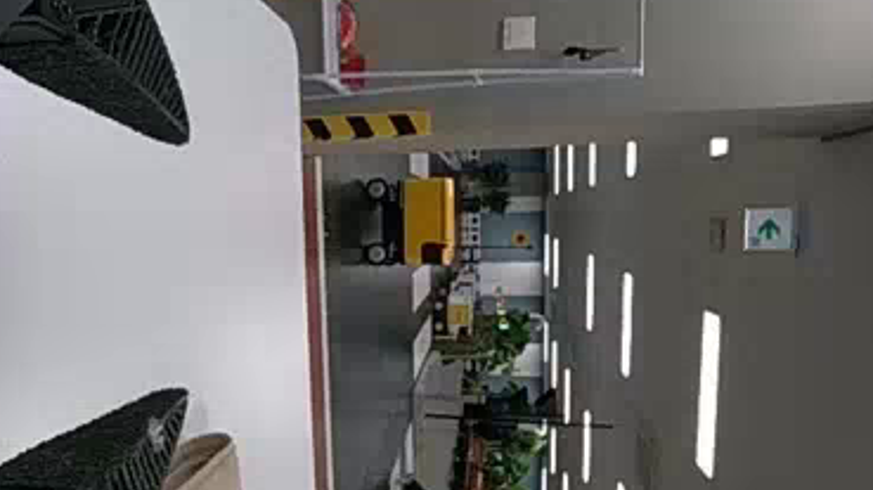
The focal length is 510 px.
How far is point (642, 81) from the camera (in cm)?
198.4
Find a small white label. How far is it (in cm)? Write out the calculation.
Location: (770, 226)
Edges: (770, 209), (770, 249)
Size in the image = 249 - 209 = 40 px
Real size ≈ 22.1 cm
Depth = focal length · real size / size in the image = 510 · 22.1 / 40 = 281.8 cm
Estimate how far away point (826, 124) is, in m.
2.186
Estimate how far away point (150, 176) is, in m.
0.388
